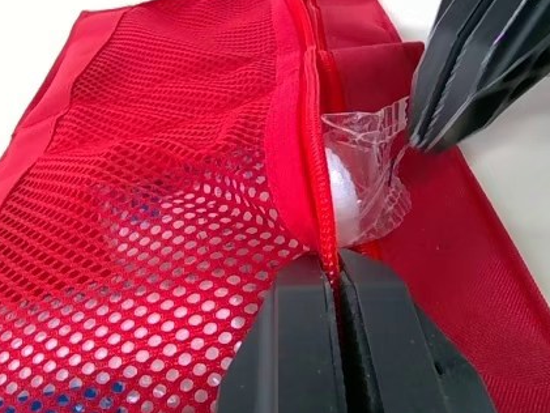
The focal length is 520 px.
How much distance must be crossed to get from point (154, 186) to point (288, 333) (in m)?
0.09

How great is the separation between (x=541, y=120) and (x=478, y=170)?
31mm

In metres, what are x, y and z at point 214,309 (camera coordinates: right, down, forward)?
(-0.013, 0.022, 0.110)

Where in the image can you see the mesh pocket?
(123, 245)

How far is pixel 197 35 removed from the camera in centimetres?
23.4

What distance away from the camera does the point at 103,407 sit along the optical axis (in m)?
0.10

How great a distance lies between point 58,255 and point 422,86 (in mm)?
106

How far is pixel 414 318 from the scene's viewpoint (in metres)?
0.07

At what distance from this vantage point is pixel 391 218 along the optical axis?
0.14 metres

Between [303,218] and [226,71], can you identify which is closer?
[303,218]

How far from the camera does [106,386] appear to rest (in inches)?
4.07

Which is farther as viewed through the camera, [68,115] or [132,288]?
[68,115]

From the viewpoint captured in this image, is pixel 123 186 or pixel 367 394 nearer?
pixel 367 394

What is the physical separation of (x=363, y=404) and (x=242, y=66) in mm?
163

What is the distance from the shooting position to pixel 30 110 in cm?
23.3

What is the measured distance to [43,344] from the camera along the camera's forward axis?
0.11 meters

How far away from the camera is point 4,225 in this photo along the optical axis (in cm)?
15.2

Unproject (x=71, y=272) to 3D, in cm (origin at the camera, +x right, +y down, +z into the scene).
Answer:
(-5.1, 1.7, 12.9)
